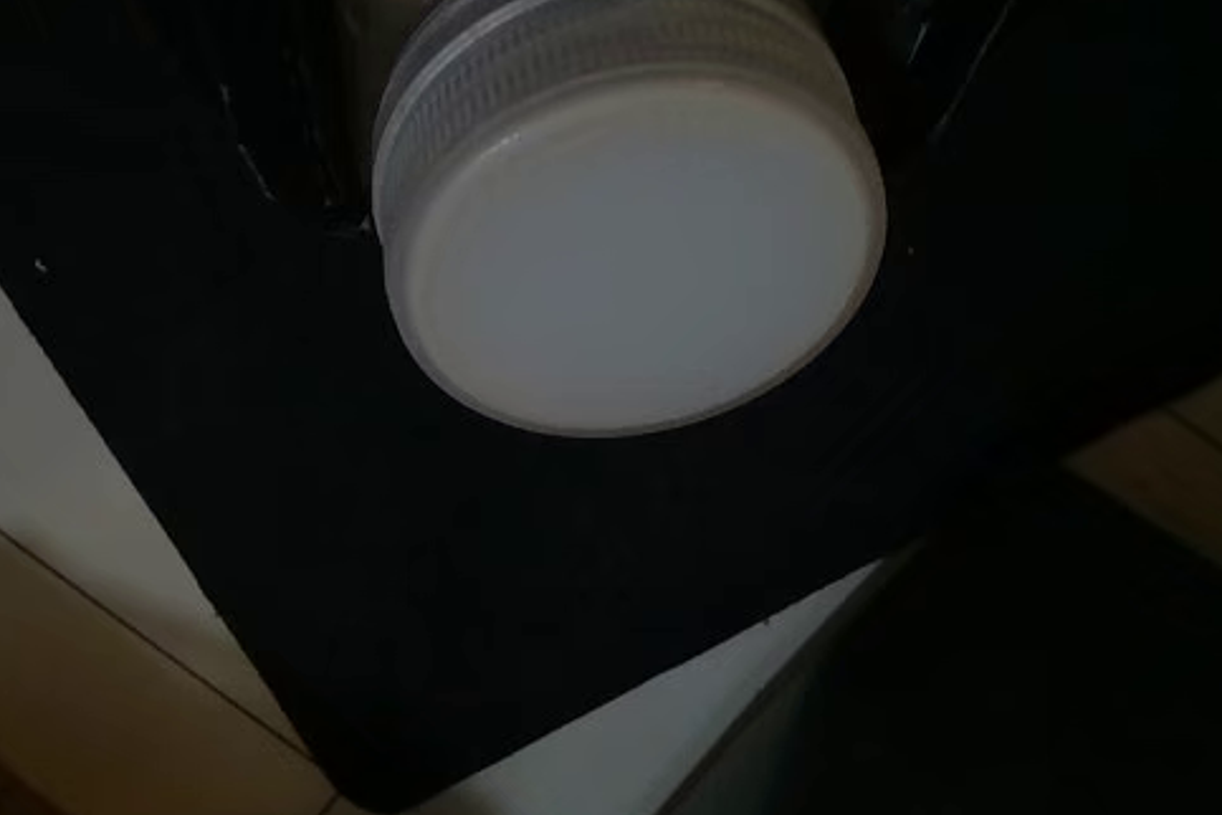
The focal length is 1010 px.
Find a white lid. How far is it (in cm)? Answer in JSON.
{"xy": [628, 201], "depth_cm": 6.5}
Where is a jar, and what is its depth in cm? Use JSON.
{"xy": [613, 148], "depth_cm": 6.2}
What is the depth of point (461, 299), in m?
0.071
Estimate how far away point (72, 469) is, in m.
0.653
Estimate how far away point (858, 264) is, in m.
0.072
